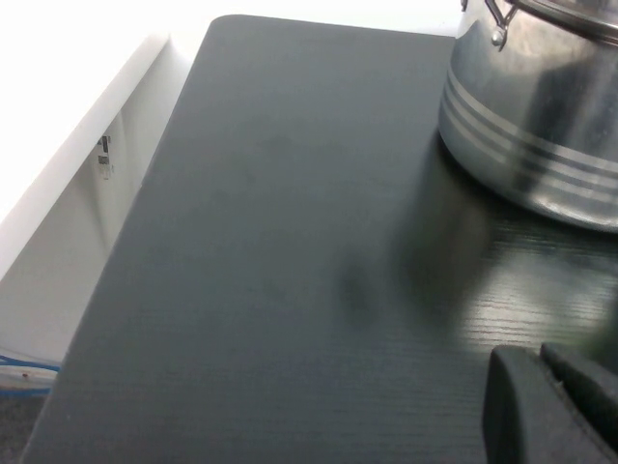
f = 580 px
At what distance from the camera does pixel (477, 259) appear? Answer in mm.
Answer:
331 mm
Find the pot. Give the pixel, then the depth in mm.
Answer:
(541, 126), 326 mm
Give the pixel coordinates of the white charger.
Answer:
Not in the image
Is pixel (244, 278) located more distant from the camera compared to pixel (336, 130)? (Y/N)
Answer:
N
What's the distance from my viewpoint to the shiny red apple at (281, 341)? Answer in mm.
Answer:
Not in this picture
